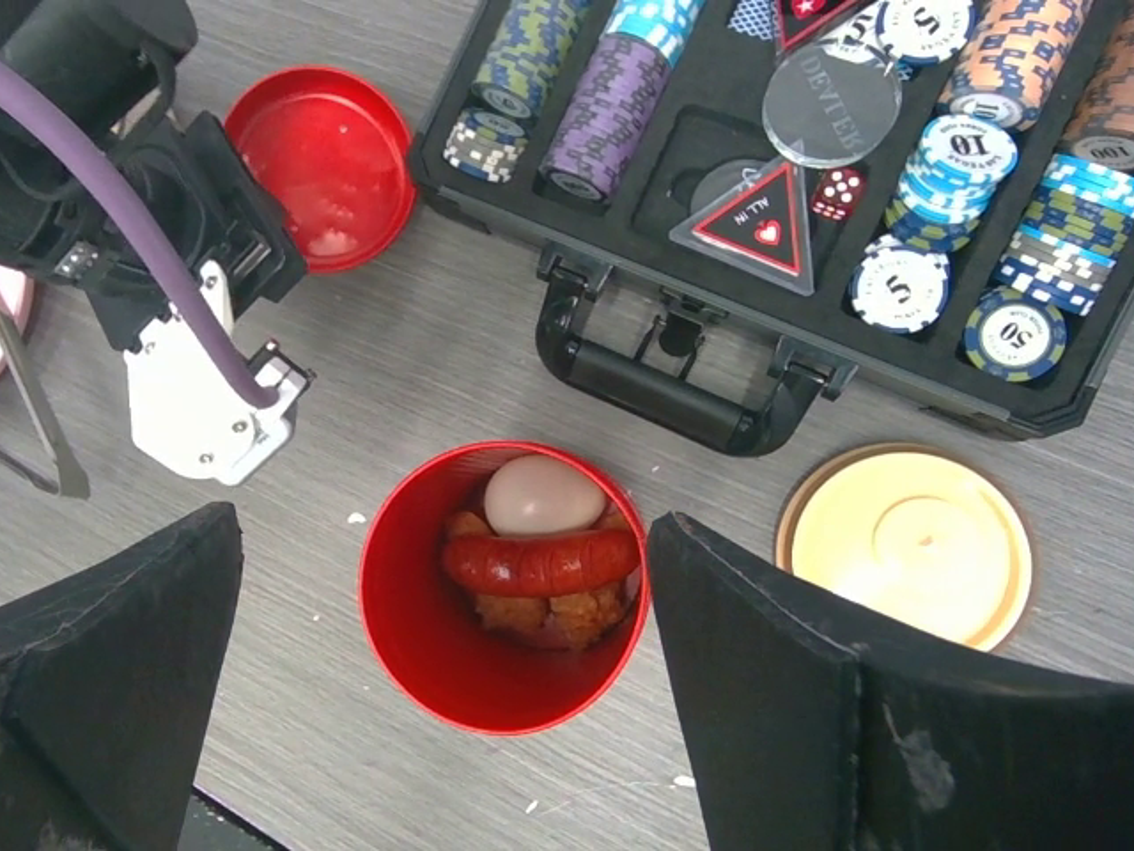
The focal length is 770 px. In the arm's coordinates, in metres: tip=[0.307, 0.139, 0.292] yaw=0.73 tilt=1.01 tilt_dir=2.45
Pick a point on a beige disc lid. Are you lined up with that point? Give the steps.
Beige disc lid: pixel (900, 530)
Spot straight below the gripper: (555, 528)
Offset right in the image ≈ 0.164 m
Offset up in the image ≈ -0.001 m
Image right, in the arm's axes = (cos(yaw), sin(yaw)) = (cos(0.73), sin(0.73)) = (0.745, 0.667)
Image up, in the arm's axes = (-sin(yaw), cos(yaw)) = (-0.667, 0.745)
Move = offset right × image right + offset up × image up = 0.164 × (0.745, 0.667) + (-0.001) × (-0.667, 0.745) = (0.123, 0.109) m
New position = tip + move = (0.307, 0.139) + (0.123, 0.109) = (0.430, 0.248) m
Distance to move = √(0.123² + 0.109²) = 0.164 m
Lined up (within 0.02 m)? 0.164 ≥ 0.02, so no
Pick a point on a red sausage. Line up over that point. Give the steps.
Red sausage: pixel (562, 566)
Spot straight below the gripper: (555, 528)
Offset right in the image ≈ 0.005 m
Offset up in the image ≈ -0.017 m
Image right, in the arm's axes = (cos(yaw), sin(yaw)) = (cos(0.73), sin(0.73)) = (0.745, 0.667)
Image up, in the arm's axes = (-sin(yaw), cos(yaw)) = (-0.667, 0.745)
Move = offset right × image right + offset up × image up = 0.005 × (0.745, 0.667) + (-0.017) × (-0.667, 0.745) = (0.015, -0.009) m
New position = tip + move = (0.307, 0.139) + (0.015, -0.009) = (0.322, 0.130) m
Distance to move = √(0.015² + (-0.009)²) = 0.017 m
Lined up already (within 0.02 m)? 0.017 < 0.02, so yes
